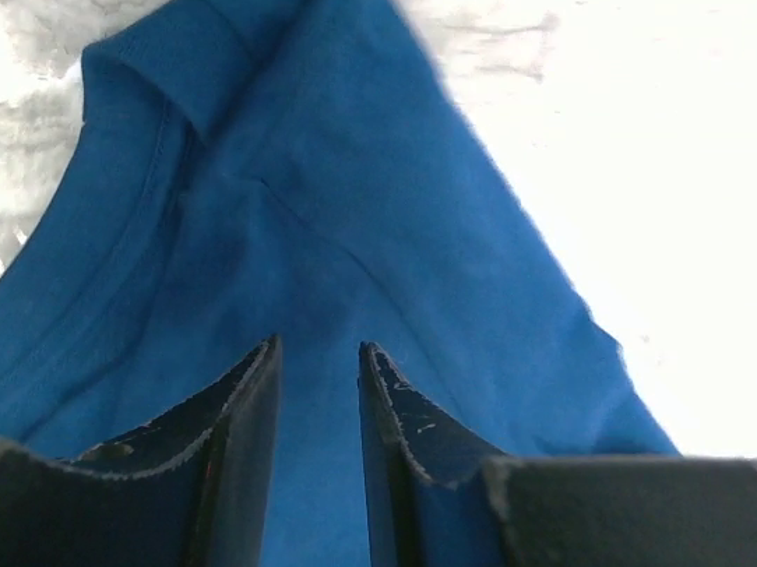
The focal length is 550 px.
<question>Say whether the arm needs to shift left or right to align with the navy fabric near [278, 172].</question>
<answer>Left.</answer>
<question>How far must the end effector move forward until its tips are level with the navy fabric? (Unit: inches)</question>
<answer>1.4 inches.</answer>
